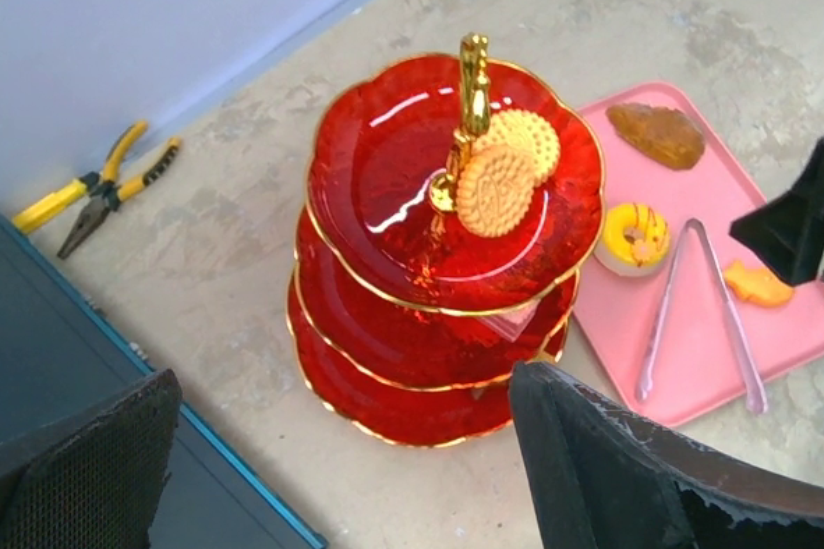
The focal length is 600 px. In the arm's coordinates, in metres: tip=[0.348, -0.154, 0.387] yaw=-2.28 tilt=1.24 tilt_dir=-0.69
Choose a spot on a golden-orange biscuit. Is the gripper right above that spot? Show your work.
Golden-orange biscuit: pixel (492, 194)
Where the gripper would land: (396, 489)
Error right in the picture ≈ 0.056 m
Error up in the picture ≈ 0.125 m
Picture right, in the arm's axes = (cos(yaw), sin(yaw)) = (cos(-2.28), sin(-2.28)) = (-0.651, -0.759)
Picture up, in the arm's axes = (-sin(yaw), cos(yaw)) = (0.759, -0.651)
Move = error right × picture right + error up × picture up = 0.056 × (-0.651, -0.759) + 0.125 × (0.759, -0.651) = (0.058, -0.124) m
Target = tip + move = (0.348, -0.154) + (0.058, -0.124) = (0.406, -0.278) m
Distance to move = √(0.058² + (-0.124)²) = 0.137 m
Lined up (within 0.02 m)? 0.137 ≥ 0.02, so no
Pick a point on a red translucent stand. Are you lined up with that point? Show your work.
Red translucent stand: pixel (399, 282)
Where the gripper would land: (396, 489)
Error right in the picture ≈ 0.008 m
Error up in the picture ≈ 0.080 m
Picture right, in the arm's axes = (cos(yaw), sin(yaw)) = (cos(-2.28), sin(-2.28)) = (-0.651, -0.759)
Picture up, in the arm's axes = (-sin(yaw), cos(yaw)) = (0.759, -0.651)
Move = error right × picture right + error up × picture up = 0.008 × (-0.651, -0.759) + 0.080 × (0.759, -0.651) = (0.056, -0.058) m
Target = tip + move = (0.348, -0.154) + (0.056, -0.058) = (0.404, -0.212) m
Distance to move = √(0.056² + (-0.058)²) = 0.081 m
Lined up (within 0.02 m)? 0.081 ≥ 0.02, so no
